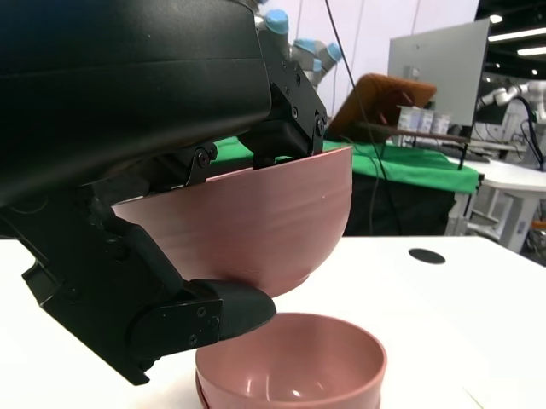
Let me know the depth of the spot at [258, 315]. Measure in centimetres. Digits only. 12.0
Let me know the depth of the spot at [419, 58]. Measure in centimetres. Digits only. 143.9
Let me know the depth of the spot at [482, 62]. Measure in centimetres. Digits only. 117.3
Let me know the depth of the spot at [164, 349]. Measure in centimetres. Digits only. 9.3
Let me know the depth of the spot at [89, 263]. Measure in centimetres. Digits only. 8.0
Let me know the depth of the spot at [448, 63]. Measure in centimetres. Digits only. 129.9
